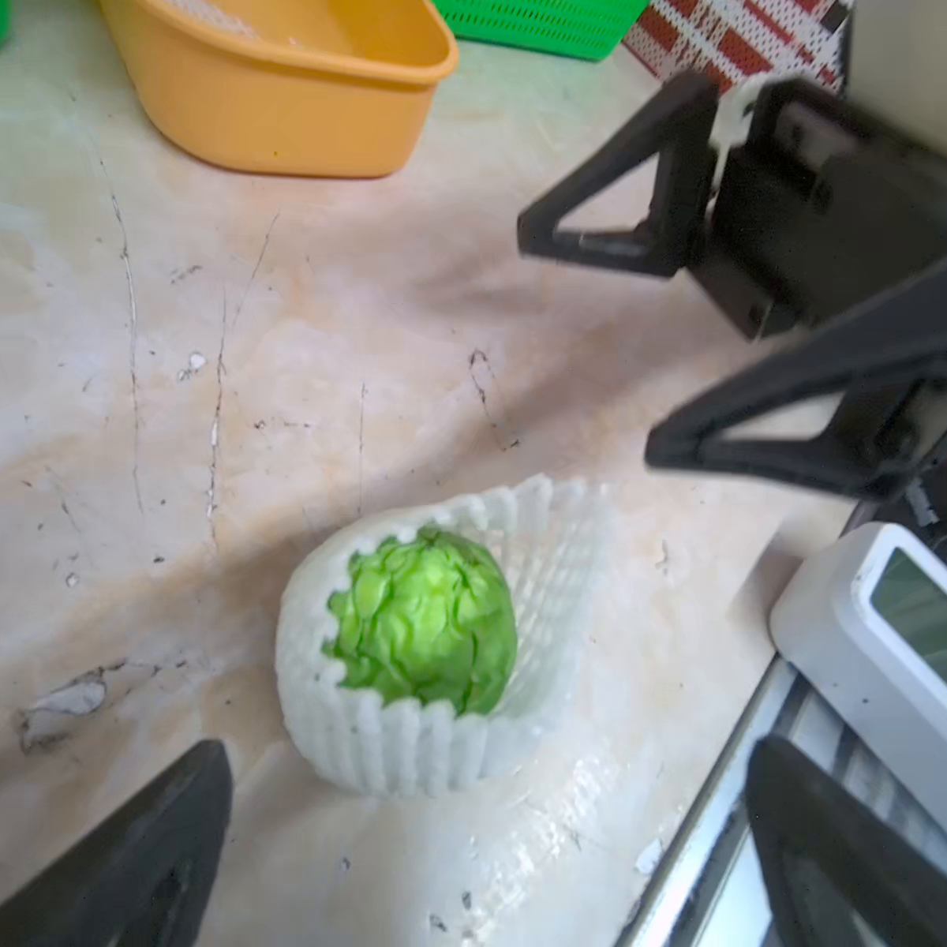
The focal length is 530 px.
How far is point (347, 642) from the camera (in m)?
0.130
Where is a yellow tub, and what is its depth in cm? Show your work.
Pixel: (282, 87)
Edge pixels: (136, 88), (435, 88)
Apparent size = 435 - 136 = 299 px
Actual size ≈ 13.7 cm
Depth = focal length × actual size / apparent size = 530 × 13.7 / 299 = 24.3 cm
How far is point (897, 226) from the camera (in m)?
0.142
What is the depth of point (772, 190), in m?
0.181
